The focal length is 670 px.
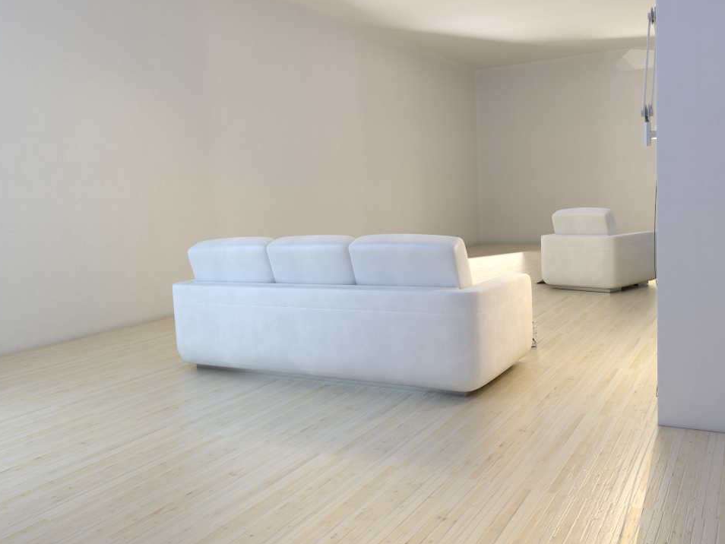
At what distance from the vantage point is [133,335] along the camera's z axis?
5.77 meters

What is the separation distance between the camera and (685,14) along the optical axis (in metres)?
2.73

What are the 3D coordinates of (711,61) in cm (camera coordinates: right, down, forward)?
(140, -85, 270)

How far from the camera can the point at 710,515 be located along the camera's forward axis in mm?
2139

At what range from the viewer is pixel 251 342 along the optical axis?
13.4 ft

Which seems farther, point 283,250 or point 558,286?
point 558,286

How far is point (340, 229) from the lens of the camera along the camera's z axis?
9.41 meters

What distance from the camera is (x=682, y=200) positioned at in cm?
281

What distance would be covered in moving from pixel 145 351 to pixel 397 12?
246 inches

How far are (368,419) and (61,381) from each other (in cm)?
222

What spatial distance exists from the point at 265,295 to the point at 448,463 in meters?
1.72

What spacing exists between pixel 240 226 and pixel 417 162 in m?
4.78

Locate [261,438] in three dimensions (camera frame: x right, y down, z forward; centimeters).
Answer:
(-46, 76, 306)

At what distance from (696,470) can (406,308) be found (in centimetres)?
154

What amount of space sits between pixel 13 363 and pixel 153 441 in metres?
2.40

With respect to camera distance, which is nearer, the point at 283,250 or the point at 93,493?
the point at 93,493

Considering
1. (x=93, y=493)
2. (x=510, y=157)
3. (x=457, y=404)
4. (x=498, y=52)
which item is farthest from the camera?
(x=510, y=157)

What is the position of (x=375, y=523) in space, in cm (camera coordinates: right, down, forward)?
(4, 82, 220)

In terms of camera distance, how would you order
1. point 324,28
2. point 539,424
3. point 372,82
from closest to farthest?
point 539,424, point 324,28, point 372,82

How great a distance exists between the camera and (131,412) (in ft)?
11.7

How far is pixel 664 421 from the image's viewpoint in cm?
295

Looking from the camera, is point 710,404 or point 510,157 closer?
point 710,404

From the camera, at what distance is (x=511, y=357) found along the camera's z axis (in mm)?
3773
